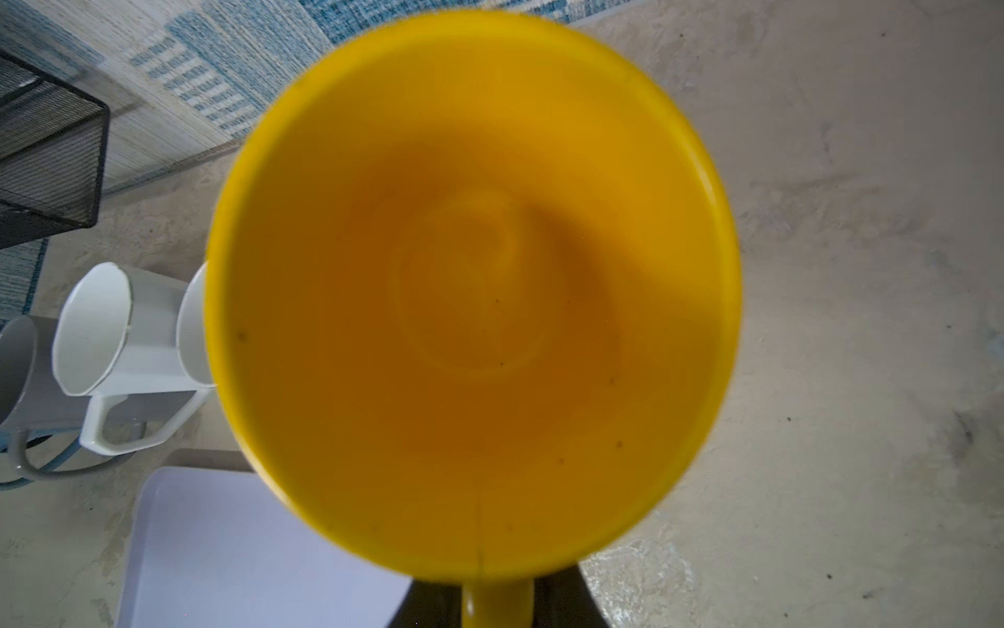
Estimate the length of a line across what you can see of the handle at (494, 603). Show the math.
Real size ~ 1.2 cm
Opposite edges: (461, 603), (533, 603)
Apparent size = 533 - 461 = 72 px
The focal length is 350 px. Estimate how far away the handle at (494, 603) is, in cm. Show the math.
Distance from the camera = focal length * real size / apparent size = 350 * 1.2 / 72 = 5.8 cm
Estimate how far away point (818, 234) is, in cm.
19.8
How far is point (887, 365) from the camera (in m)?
0.18
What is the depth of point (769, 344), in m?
0.20
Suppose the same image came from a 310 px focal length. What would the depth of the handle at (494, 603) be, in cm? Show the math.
Distance from the camera = focal length * real size / apparent size = 310 * 1.2 / 72 = 5.2 cm
